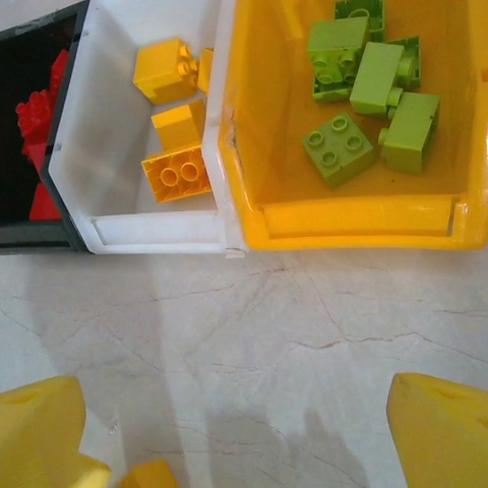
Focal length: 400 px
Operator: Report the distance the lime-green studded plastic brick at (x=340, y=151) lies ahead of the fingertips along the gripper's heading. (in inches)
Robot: 6.5 in
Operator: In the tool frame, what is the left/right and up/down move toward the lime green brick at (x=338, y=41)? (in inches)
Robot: 2.4 in right; 3.0 in up
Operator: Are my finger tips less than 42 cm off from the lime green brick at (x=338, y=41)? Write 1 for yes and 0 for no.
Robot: 1
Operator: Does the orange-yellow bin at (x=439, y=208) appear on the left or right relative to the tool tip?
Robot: right
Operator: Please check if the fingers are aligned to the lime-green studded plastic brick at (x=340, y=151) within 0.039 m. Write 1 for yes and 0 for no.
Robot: 0
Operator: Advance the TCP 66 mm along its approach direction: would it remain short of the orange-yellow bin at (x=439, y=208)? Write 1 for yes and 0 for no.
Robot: 1
